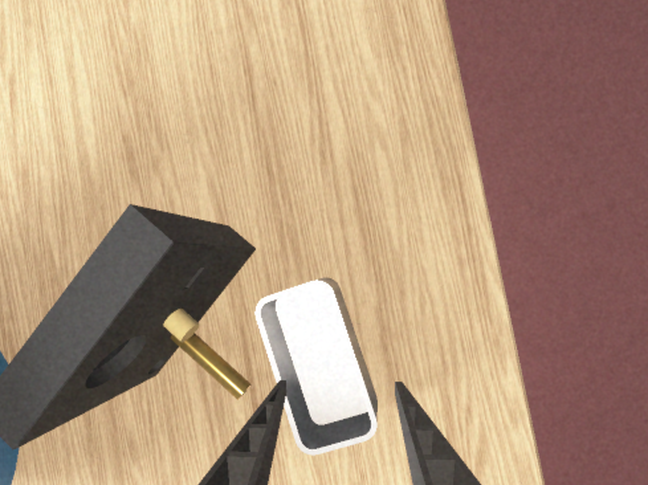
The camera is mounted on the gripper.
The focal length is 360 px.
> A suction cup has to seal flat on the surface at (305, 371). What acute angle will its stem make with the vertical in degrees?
1°
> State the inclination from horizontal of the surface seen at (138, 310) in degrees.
90°
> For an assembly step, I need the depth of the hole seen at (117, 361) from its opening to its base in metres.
0.008 metres
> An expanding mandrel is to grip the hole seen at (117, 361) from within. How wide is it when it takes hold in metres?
0.030 metres
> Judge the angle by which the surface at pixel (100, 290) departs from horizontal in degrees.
0°
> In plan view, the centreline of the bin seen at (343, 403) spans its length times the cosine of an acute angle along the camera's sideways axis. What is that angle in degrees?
71°
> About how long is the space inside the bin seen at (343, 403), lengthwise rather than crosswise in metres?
0.079 metres
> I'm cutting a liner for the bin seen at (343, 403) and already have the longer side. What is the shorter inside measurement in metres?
0.038 metres
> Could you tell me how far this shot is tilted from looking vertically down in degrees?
9°
